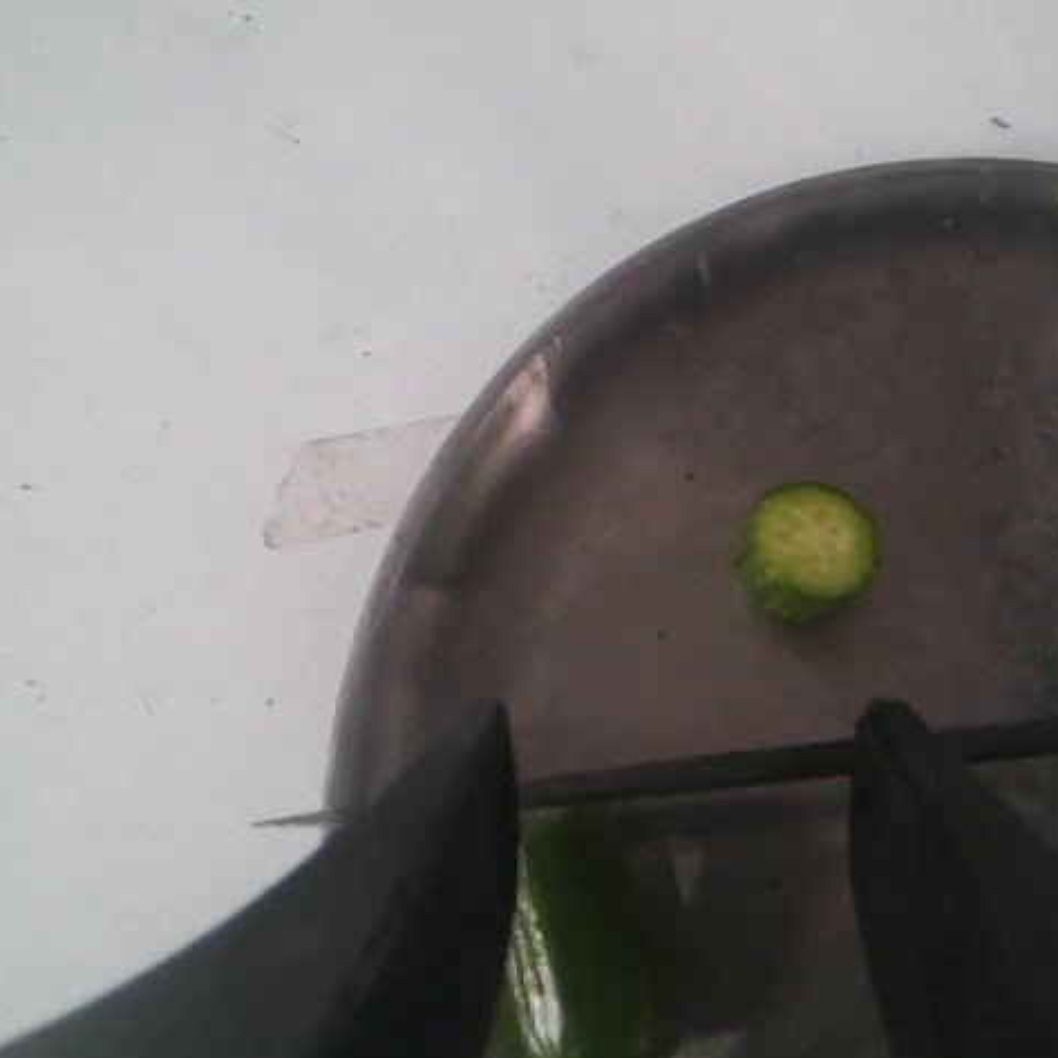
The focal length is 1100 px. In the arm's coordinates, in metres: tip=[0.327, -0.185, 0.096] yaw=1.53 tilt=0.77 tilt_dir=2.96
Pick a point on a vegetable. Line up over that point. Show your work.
Vegetable: pixel (575, 951)
Going straight down, the gripper lands at: (626, 841)
Error right in the picture ~ -0.008 m
Error up in the picture ~ -0.017 m
Picture right, in the arm's axes = (cos(yaw), sin(yaw)) = (cos(1.53), sin(1.53)) = (0.041, 0.999)
Picture up, in the arm's axes = (-sin(yaw), cos(yaw)) = (-0.999, 0.041)
Move = error right * picture right + error up * picture up = -0.008 * (0.041, 0.999) + (-0.017) * (-0.999, 0.041) = (0.017, -0.009) m
Goal = tip + move = (0.327, -0.185) + (0.017, -0.009) = (0.344, -0.194) m
Distance to move = sqrt(0.017**2 + (-0.009)**2) = 0.019 m
Lined up already (within 0.02 m)? 0.019 < 0.02, so yes
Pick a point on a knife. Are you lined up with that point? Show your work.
Knife: pixel (779, 768)
Going straight down, the gripper lands at: (626, 841)
Error right in the picture ~ 0.026 m
Error up in the picture ~ 0.013 m
Picture right, in the arm's axes = (cos(yaw), sin(yaw)) = (cos(1.53), sin(1.53)) = (0.041, 0.999)
Picture up, in the arm's axes = (-sin(yaw), cos(yaw)) = (-0.999, 0.041)
Move = error right * picture right + error up * picture up = 0.026 * (0.041, 0.999) + 0.013 * (-0.999, 0.041) = (-0.012, 0.027) m
Goal = tip + move = (0.327, -0.185) + (-0.012, 0.027) = (0.315, -0.158) m
Distance to move = sqrt((-0.012)**2 + 0.027**2) = 0.030 m
Lined up (within 0.02 m)? 0.030 >= 0.02, so no
